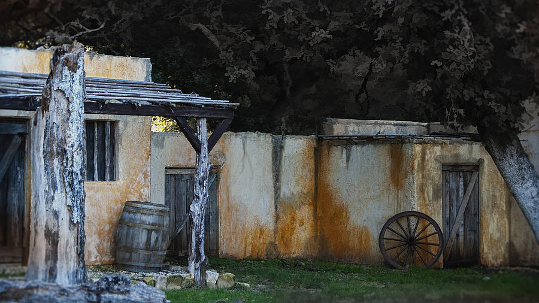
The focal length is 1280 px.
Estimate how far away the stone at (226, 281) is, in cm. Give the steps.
Edges: (216, 282), (235, 282)
Physical size ≈ 27.3 cm
Apparent size = 235 - 216 = 19 px
Distance from the camera = focal length × physical size / apparent size = 1280 × 27.3 / 19 = 1839.2 cm
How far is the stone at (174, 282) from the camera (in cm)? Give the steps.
Edges: (166, 281), (182, 281)
Physical size ≈ 22.2 cm
Apparent size = 182 - 166 = 16 px
Distance from the camera = focal length × physical size / apparent size = 1280 × 22.2 / 16 = 1776.0 cm
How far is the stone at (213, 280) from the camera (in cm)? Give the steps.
Edges: (212, 270), (212, 288)
Physical size ≈ 26.5 cm
Apparent size = 288 - 270 = 18 px
Distance from the camera = focal length × physical size / apparent size = 1280 × 26.5 / 18 = 1884.4 cm
